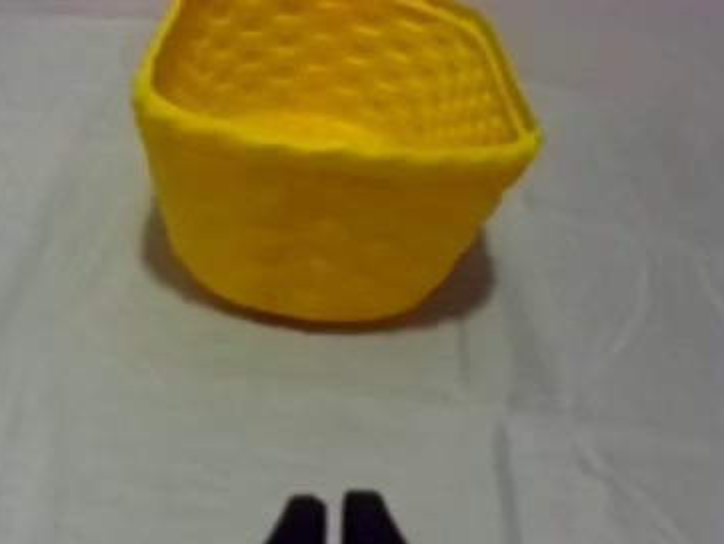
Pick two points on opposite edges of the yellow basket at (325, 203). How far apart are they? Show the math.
Actual size ≈ 15.9 cm
Opposite edges: (149, 161), (529, 161)
Size in pixels = 529 − 149 = 380 px
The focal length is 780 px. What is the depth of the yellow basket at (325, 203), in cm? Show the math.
Depth = focal length × actual size ÷ size in pixels = 780 × 15.9 ÷ 380 = 32.6 cm
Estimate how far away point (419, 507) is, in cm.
31.1
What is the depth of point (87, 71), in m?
0.499
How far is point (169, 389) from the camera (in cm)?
32.8
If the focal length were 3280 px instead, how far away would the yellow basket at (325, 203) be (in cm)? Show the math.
Depth = focal length × actual size ÷ size in pixels = 3280 × 15.9 ÷ 380 = 137.2 cm
